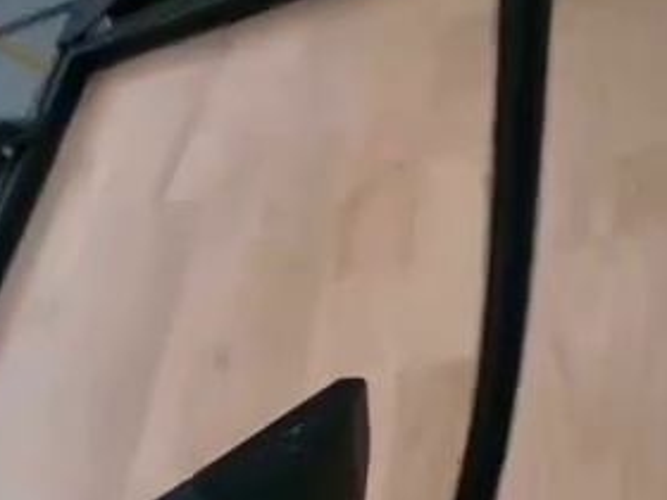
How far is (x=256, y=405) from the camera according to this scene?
363 millimetres

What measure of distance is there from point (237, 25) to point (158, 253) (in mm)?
186

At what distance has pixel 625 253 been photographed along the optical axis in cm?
30.0

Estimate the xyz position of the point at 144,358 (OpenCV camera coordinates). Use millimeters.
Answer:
(-97, 57, 422)

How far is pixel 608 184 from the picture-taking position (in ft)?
1.06

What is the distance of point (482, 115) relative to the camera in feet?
1.27

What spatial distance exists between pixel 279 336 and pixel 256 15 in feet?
0.88

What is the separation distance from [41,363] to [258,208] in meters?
0.15

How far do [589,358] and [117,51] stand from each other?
1.479 ft

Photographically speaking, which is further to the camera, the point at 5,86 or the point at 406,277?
the point at 5,86

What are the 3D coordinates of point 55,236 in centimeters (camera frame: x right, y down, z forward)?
(-17.4, -0.7, 53.0)

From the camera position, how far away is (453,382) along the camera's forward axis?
12.31 inches

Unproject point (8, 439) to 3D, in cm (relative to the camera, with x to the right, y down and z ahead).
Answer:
(-17.3, 10.3, 44.5)

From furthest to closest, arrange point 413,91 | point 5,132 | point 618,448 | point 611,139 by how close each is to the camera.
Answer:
point 5,132, point 413,91, point 611,139, point 618,448

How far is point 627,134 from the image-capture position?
0.33 m

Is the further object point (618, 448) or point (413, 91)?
point (413, 91)

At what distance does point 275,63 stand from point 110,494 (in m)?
0.28

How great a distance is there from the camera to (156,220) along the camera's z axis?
483 millimetres

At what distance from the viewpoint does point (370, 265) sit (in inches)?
14.68

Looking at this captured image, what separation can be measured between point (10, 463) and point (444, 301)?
0.831 ft

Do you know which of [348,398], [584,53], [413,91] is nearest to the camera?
[348,398]

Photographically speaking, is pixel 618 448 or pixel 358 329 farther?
pixel 358 329

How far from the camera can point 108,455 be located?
0.40 meters
